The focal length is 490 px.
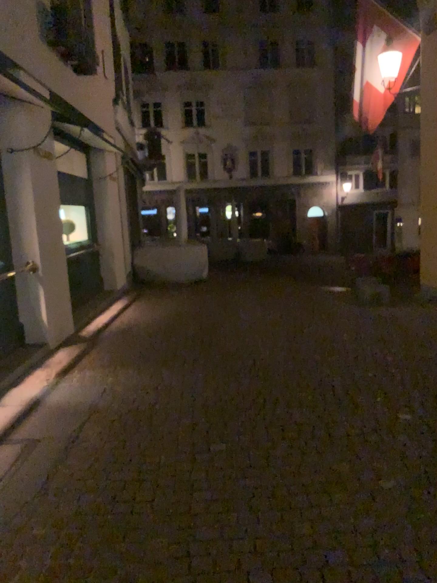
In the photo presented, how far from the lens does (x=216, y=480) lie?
2785 millimetres

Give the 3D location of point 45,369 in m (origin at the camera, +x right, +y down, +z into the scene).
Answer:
(-1.70, 0.83, 4.82)

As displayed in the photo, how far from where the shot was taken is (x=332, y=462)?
9.59 feet

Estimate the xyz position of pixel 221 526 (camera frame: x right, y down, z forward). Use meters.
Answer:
(0.02, 1.17, 2.38)

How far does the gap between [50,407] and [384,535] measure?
8.61 ft

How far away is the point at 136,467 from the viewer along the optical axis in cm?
294

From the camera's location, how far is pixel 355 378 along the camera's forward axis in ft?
14.3

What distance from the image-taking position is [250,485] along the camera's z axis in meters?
2.72

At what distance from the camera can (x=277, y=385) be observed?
14.0 ft

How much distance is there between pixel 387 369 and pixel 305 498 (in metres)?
2.31

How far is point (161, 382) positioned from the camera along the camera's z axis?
445 centimetres

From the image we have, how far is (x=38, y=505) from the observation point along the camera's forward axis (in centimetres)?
254

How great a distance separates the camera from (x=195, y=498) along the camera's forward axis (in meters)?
2.61

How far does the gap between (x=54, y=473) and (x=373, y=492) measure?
70.6 inches

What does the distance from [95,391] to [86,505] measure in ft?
5.60

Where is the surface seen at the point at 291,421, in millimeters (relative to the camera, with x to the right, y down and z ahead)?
(533, 983, 3531)
